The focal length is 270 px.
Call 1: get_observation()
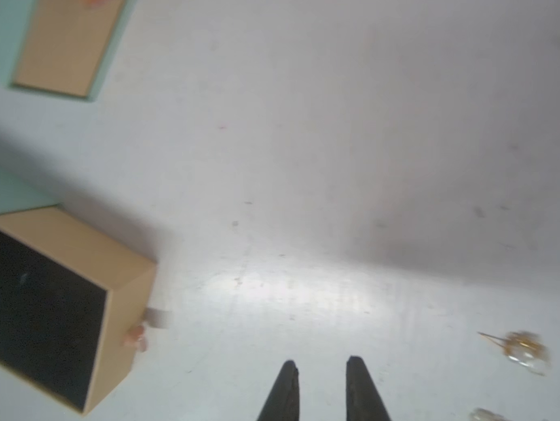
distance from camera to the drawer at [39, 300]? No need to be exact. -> 161 millimetres.
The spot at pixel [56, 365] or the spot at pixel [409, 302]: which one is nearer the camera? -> The spot at pixel [409, 302].
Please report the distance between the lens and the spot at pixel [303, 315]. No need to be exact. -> 143 millimetres.
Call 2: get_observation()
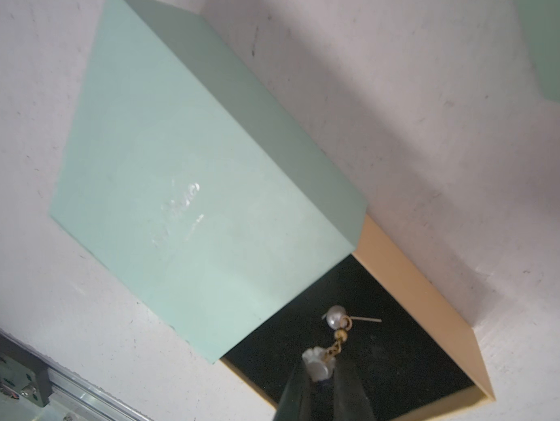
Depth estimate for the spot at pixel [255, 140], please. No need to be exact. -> 75 millimetres.
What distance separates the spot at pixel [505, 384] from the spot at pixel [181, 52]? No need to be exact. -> 176 millimetres.
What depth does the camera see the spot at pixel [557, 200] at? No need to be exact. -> 85 millimetres.
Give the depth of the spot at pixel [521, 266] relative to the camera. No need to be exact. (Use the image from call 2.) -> 96 millimetres.
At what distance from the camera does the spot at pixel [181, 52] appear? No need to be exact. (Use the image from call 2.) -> 76 millimetres.
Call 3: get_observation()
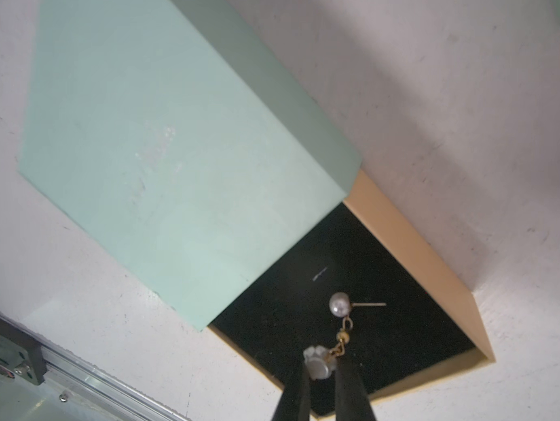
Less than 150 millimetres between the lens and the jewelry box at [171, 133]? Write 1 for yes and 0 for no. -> 1
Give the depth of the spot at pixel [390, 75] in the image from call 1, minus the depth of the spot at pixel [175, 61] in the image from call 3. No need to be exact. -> 37 millimetres.
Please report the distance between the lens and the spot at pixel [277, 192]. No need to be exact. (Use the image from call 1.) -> 132 millimetres.
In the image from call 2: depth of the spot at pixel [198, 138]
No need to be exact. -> 80 millimetres.
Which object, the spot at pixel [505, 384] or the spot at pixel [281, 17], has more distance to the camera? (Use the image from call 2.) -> The spot at pixel [505, 384].
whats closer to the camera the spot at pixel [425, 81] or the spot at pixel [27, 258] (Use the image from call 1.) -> The spot at pixel [425, 81].
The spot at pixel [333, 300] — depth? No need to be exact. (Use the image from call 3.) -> 116 millimetres.
